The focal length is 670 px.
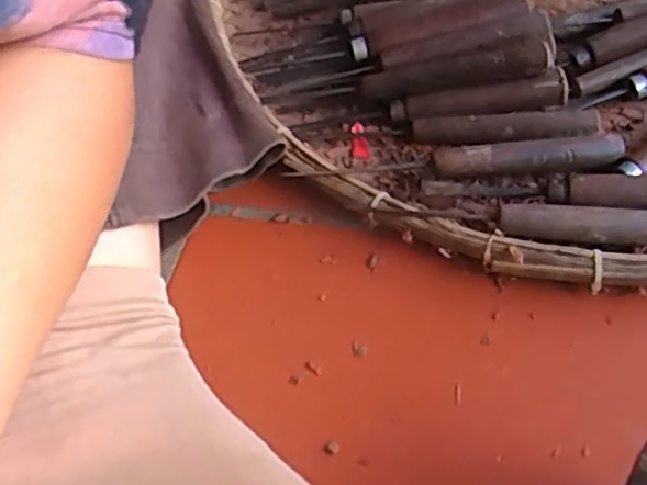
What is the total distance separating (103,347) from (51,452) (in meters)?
0.048

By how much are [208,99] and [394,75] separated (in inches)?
4.26

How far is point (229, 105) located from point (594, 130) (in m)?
0.210

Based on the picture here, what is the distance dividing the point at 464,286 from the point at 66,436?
0.186 metres

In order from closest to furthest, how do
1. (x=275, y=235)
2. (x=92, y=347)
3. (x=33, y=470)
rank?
(x=33, y=470) → (x=92, y=347) → (x=275, y=235)

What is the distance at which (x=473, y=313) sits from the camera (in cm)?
33.5

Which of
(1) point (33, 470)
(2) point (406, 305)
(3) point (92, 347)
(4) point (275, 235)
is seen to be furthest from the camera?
(4) point (275, 235)

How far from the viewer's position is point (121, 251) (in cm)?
33.3

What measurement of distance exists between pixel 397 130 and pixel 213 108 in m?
0.106

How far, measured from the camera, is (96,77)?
10.09 inches

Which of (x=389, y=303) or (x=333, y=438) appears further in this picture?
(x=389, y=303)

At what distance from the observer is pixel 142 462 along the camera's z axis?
0.263 metres

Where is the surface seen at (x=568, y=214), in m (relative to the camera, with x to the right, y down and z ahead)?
(0.123, -0.014, 0.321)

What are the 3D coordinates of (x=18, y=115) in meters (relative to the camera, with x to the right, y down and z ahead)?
(-0.098, -0.042, 0.232)

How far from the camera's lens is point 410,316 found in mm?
340

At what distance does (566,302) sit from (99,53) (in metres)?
0.240

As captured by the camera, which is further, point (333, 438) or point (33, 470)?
point (333, 438)

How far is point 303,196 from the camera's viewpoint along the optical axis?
38.8 cm

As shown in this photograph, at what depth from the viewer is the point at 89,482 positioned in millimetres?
258

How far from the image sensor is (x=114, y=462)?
262 millimetres

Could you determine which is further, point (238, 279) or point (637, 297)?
point (238, 279)

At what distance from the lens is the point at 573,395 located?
30.3cm

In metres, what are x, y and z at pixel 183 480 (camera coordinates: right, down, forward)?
(-0.047, 0.083, 0.259)
